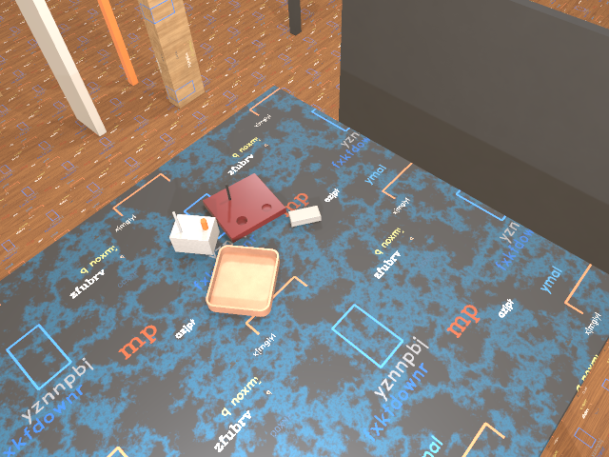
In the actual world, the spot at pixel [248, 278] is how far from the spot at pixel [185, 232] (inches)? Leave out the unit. 5
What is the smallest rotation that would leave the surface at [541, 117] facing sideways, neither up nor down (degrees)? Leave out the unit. 0
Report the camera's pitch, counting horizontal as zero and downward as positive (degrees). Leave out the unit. 54
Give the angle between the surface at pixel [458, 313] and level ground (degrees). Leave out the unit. 0
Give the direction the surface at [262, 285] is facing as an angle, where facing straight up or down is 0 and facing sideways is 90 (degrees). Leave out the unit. 0
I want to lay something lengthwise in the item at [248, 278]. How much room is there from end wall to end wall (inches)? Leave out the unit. 4
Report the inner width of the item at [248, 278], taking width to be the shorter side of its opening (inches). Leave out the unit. 4
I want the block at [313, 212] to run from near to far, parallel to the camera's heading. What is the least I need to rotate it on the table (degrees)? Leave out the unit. 79
